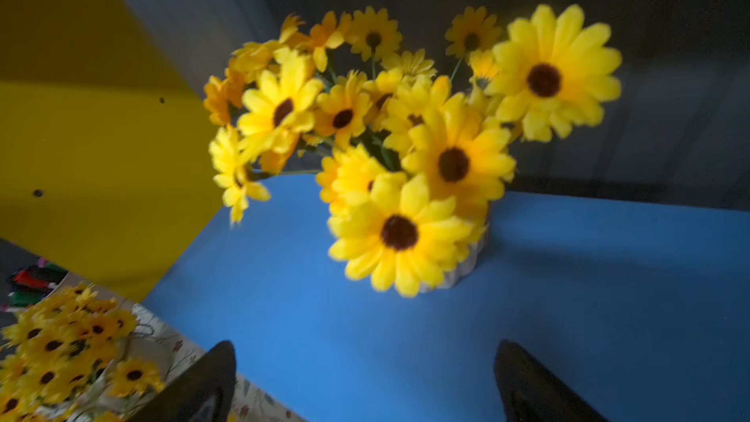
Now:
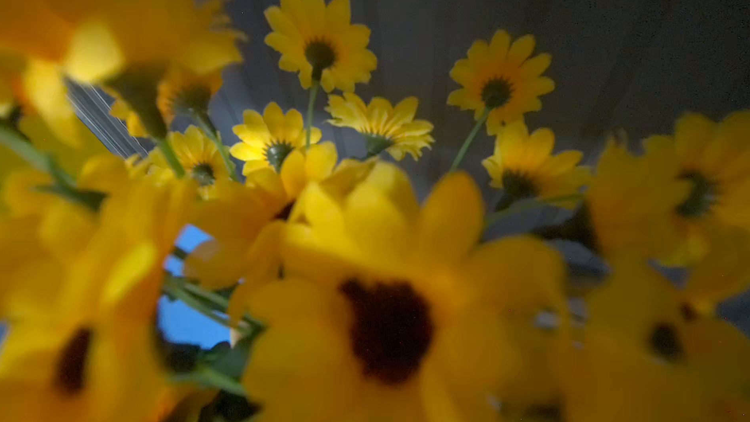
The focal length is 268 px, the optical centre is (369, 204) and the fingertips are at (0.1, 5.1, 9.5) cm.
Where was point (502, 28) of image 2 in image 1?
[470, 5]
